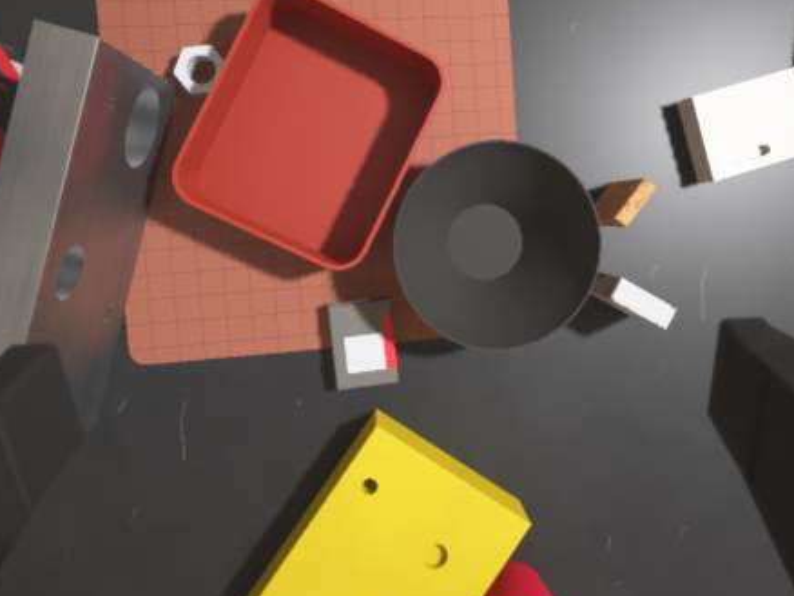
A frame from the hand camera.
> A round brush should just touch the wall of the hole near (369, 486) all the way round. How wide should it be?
9 mm
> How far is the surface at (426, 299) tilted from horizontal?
59°
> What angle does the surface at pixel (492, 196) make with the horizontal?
49°
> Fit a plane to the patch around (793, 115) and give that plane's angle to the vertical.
90°
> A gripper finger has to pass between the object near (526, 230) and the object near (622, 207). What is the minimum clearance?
9 mm
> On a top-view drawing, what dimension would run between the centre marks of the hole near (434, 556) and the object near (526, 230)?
182 mm
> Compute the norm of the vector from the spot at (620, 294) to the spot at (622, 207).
48 mm
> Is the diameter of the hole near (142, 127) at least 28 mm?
yes
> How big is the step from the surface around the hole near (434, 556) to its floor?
6 mm
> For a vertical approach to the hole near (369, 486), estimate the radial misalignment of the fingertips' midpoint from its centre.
130 mm
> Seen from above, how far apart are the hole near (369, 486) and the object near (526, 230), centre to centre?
154 mm
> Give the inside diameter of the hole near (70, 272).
25 mm
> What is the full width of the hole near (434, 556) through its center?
15 mm
